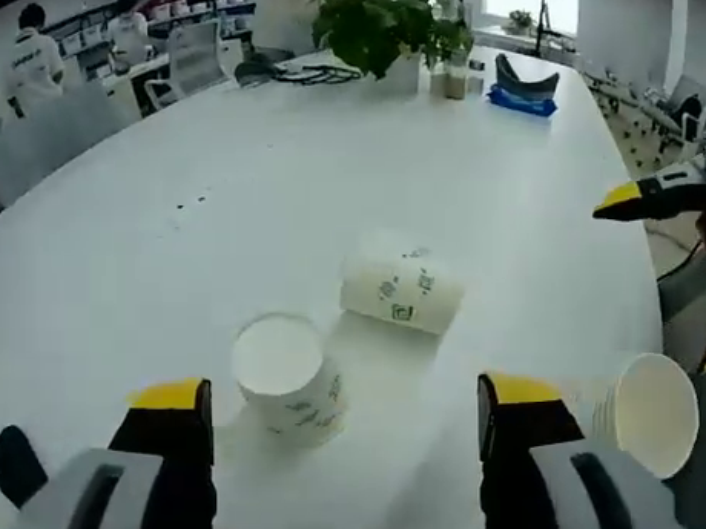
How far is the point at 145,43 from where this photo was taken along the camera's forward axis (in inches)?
96.22

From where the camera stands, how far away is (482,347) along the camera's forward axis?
0.818 ft

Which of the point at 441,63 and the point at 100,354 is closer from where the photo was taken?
the point at 100,354

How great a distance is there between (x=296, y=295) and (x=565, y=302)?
0.26 metres

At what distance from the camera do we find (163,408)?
0.08m

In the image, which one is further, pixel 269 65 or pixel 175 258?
pixel 269 65

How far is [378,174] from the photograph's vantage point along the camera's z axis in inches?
17.42

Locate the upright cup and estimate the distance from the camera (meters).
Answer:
[287,374], 0.155 meters

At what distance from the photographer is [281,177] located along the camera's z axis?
44.8 cm

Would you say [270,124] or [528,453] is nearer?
[528,453]

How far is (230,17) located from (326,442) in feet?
19.32

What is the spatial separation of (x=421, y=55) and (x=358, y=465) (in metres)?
0.83

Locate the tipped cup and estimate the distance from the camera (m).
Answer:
[401,290], 0.230 m

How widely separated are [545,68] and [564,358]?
1502mm

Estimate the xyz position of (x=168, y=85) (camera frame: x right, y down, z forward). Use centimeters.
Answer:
(-124.7, -117.6, 167.7)

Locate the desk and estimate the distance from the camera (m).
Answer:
(229, 200), 0.411 m

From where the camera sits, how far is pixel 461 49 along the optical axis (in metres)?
0.61

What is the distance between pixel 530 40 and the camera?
2.30 metres

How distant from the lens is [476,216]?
36.8 cm

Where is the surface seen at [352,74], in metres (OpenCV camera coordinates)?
(0.001, -0.570, 0.860)
